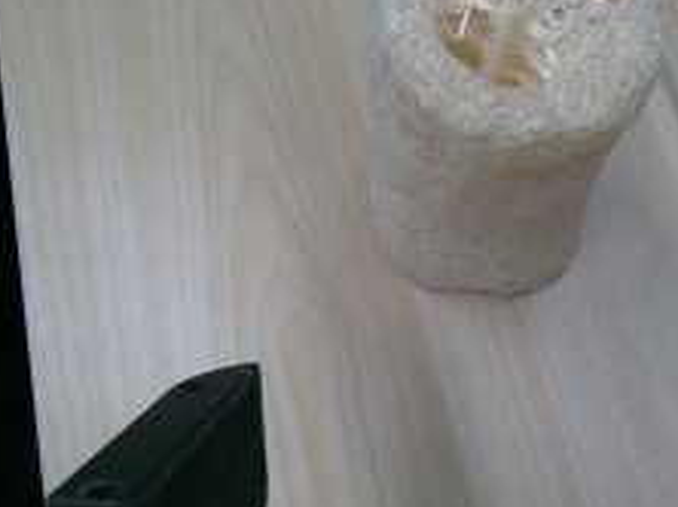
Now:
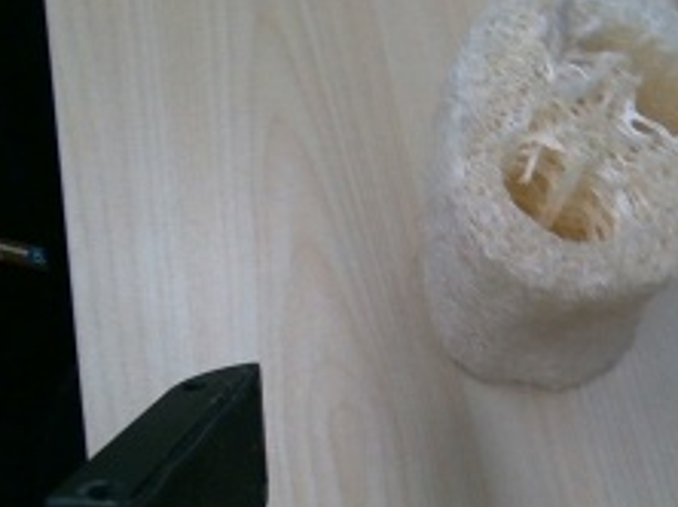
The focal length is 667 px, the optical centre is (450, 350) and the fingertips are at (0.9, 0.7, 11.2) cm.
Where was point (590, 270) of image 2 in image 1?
[524, 114]
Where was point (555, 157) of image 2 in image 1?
[486, 16]
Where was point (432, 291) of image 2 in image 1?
[379, 197]
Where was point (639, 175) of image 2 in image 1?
[567, 33]
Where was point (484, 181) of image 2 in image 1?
[417, 32]
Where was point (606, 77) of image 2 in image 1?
out of view
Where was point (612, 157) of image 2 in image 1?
[540, 15]
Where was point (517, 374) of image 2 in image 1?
[466, 277]
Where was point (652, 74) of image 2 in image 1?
out of view
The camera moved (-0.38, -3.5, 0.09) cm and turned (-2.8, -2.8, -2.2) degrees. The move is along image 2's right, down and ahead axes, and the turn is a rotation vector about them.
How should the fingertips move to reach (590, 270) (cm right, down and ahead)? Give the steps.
In image 1: (524, 114)
Lens distortion: small
Corrected for the turn = (524, 114) rotated by (2.8, 2.8, 2.2) degrees = (569, 79)
Parallax in y = 79 - 270 = -191 px
Pixels from centre = 79 - 350 = -271 px
Depth = (focal length * move down - pixels from centre * move ahead) / parallax = (667 * (-3.5) - (-271) * 0.09) / (-191) = (-2334.5 - (-24.39)) / (-191) = -2310.11 / (-191) = 12.1 cm
Right of the camera = (x - centre x) * depth / focal length = (590 - 450) * 12.1 / 667 = 2.5 cm
Down from the camera = (y - centre y) * depth / focal length = (270 - 350) * 12.1 / 667 = -1.5 cm
From the fingertips = (right, down, depth) - fingertips = (2.5, -1.5, 12.1) - (0.9, 0.7, 11.2) = (1.6, -2.2, 0.9) cm
Between the fingers? maybe
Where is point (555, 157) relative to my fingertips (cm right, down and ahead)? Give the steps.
In image 1: (486, 16)
Lens distortion: small
Corrected for the turn = (486, 16) rotated by (2.8, 2.8, 2.2) degrees = (534, -25)
Parallax in y = -25 - 157 = -182 px
Pixels from centre = -25 - 350 = -375 px
Depth = (focal length * move down - pixels from centre * move ahead) / parallax = (667 * (-3.5) - (-375) * 0.09) / (-182) = (-2334.5 - (-33.75)) / (-182) = -2300.75 / (-182) = 12.6 cm
Right of the camera = (x - centre x) * depth / focal length = (555 - 450) * 12.6 / 667 = 2.0 cm
Down from the camera = (y - centre y) * depth / focal length = (157 - 350) * 12.6 / 667 = -3.6 cm
From the fingertips = (right, down, depth) - fingertips = (2.0, -3.6, 12.6) - (0.9, 0.7, 11.2) = (1.1, -4.3, 1.4) cm
Between the fingers? no
